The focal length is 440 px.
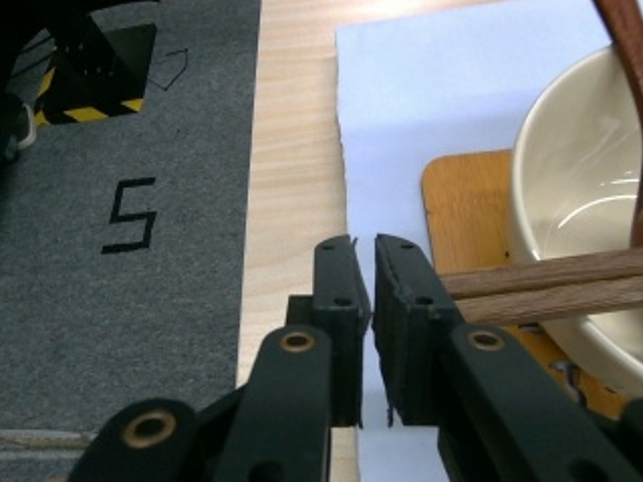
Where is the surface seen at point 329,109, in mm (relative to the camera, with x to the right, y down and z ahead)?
(5, -78, 259)

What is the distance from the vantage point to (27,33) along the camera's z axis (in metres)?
1.222

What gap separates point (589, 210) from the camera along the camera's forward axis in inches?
6.52

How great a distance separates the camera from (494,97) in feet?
0.724

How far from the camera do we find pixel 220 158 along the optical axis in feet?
3.543

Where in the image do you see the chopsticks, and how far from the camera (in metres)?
[607,279], 0.096 metres

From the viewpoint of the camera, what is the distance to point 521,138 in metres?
0.125

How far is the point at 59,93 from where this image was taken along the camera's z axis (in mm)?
1243

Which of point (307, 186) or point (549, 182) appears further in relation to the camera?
point (307, 186)

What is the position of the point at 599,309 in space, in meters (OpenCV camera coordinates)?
(0.058, 0.014, 0.089)

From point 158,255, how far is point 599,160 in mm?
950

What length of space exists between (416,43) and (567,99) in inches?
5.13

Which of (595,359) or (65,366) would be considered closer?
(595,359)

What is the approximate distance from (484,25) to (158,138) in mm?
1049

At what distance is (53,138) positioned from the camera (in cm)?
120.7

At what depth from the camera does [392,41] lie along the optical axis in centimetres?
25.0

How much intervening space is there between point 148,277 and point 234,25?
31.91 inches

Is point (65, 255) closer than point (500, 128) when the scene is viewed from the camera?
No
